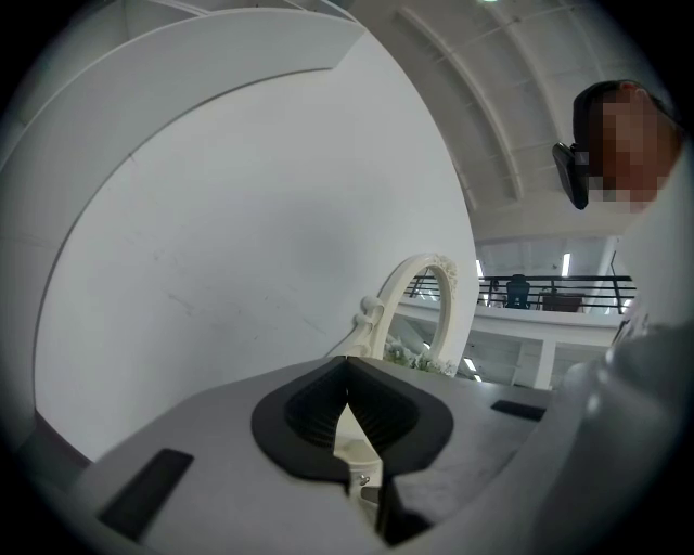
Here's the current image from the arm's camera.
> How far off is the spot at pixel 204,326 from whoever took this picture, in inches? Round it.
~11 in
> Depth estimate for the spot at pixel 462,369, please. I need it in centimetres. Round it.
~441 cm
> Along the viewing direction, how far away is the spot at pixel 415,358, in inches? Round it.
~23 in
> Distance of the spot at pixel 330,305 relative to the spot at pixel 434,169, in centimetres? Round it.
~99 cm
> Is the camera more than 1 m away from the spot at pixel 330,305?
no
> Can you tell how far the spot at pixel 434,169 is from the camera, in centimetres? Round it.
~80 cm
